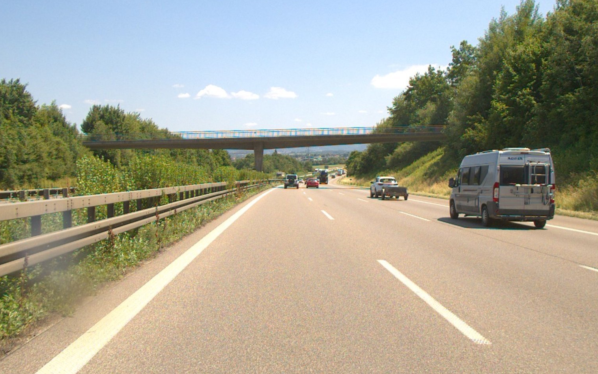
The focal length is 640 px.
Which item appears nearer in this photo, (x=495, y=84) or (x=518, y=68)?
(x=518, y=68)

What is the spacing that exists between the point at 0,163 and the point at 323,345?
5751cm

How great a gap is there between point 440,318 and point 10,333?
14.3ft

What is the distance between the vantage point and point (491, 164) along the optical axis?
21.4 m

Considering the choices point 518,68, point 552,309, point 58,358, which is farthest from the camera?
point 518,68

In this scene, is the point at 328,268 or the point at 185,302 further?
the point at 328,268

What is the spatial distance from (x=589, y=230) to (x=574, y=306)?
12343mm

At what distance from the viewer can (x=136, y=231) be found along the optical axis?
13.7 metres

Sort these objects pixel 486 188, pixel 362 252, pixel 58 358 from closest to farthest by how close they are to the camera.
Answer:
1. pixel 58 358
2. pixel 362 252
3. pixel 486 188

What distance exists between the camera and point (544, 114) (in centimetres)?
5102

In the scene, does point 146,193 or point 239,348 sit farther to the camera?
point 146,193

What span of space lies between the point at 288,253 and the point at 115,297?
507 centimetres

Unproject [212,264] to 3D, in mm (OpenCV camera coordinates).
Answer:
(-1457, 1245, 10755)

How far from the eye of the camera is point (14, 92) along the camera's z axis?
6483 cm

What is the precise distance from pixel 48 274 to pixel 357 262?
5229 millimetres

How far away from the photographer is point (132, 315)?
6875mm

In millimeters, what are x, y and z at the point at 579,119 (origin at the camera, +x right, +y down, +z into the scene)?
(20163, -4599, 45903)

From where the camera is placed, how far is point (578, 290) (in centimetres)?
881

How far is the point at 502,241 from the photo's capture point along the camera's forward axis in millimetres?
15575

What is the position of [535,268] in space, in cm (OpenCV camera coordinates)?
(406, 134, 1101)

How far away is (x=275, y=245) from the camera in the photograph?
13863 mm

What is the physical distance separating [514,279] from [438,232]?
795cm

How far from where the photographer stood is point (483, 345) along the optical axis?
5.89 metres
